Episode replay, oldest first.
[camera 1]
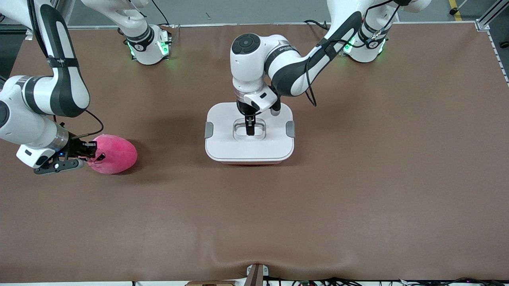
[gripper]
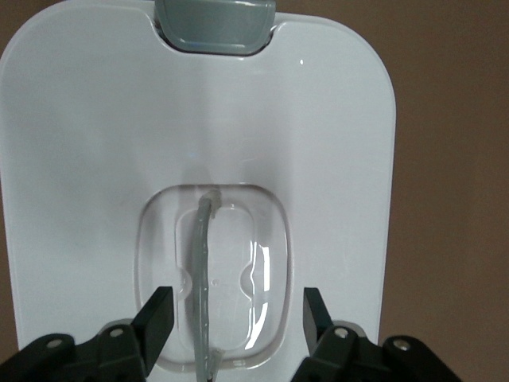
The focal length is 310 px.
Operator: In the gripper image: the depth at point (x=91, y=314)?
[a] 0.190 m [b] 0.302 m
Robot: a
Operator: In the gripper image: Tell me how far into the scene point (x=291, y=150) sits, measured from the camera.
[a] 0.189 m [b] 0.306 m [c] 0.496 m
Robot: a
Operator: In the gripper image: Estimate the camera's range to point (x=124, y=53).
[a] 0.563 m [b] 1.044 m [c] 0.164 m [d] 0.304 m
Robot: c
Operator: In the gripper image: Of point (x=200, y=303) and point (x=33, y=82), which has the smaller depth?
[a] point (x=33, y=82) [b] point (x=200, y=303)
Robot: a
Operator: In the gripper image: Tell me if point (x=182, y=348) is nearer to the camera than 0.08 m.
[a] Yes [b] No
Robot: b
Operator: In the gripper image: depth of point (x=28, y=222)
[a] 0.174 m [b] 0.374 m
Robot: a
